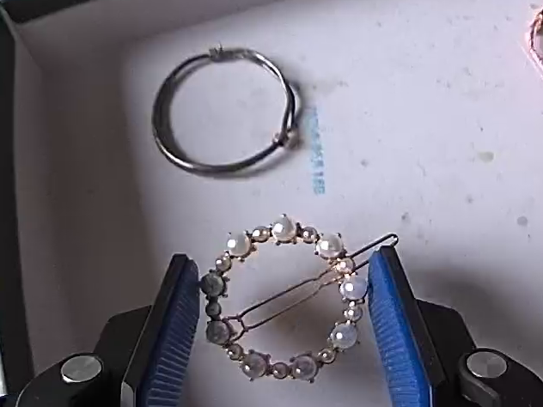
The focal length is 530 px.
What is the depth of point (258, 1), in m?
0.194
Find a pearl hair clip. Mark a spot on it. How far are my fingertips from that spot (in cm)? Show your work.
Where the fingertips would meet: at (285, 275), depth ≈ 13.1 cm
Pearl hair clip: at (226, 331), depth ≈ 12.0 cm
Forward = object depth - fingertip depth = 12.0 - 13.1 = -1.1 cm
Right of the fingertips ≈ -1.4 cm
Down from the fingertips ≈ 1.2 cm
Distance = √(forward² + right² + down²) = √((-1.1)² + (-1.4)² + 1.2²) = 2.1 cm
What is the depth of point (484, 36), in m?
0.186
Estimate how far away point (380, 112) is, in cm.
17.1
